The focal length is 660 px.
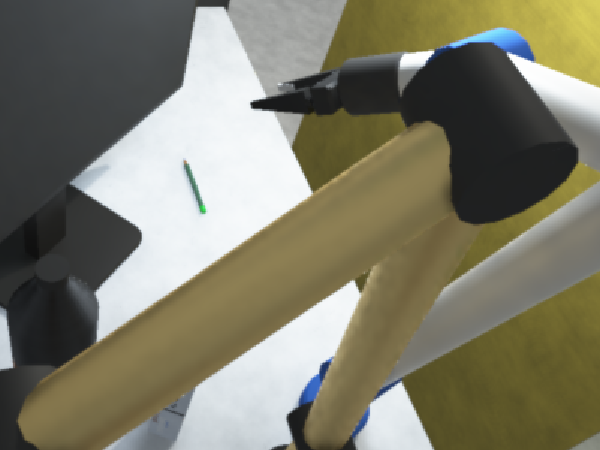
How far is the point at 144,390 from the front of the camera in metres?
0.315

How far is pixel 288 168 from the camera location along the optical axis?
3.888 feet

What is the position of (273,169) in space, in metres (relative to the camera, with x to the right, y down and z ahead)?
(-0.048, -0.098, 1.173)

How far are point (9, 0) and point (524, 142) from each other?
0.474 meters

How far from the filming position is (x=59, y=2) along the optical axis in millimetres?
628

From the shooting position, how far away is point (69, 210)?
3.269 ft

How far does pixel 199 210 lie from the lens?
1076 mm

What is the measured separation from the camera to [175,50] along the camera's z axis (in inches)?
36.63

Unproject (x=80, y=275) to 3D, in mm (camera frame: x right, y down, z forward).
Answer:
(-313, 72, 936)

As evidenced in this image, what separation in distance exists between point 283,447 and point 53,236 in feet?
1.413

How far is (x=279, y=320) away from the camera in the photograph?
0.319 m

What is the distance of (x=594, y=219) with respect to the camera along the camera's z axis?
475 millimetres

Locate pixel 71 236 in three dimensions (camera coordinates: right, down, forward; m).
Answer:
(-0.338, 0.018, 0.970)

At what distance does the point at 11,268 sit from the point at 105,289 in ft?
0.431

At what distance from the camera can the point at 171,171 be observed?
3.637 feet
